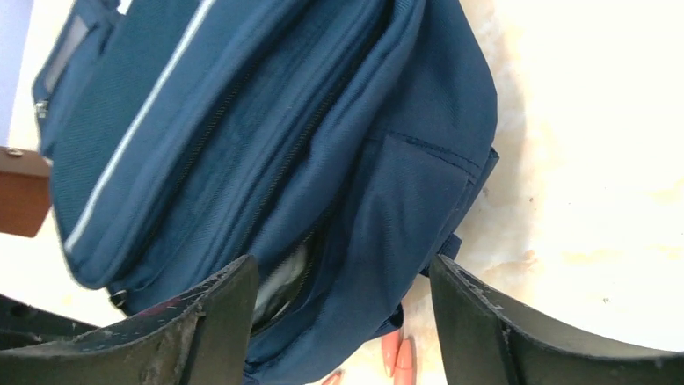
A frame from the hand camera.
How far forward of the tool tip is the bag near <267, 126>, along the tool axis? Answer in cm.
The approach-axis offset between the TCP and the bag near <267, 126> is 5.2 cm.
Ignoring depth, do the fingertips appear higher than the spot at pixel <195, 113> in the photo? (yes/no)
No.
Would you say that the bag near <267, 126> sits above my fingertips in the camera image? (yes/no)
Yes.
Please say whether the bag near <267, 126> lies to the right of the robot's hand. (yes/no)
no
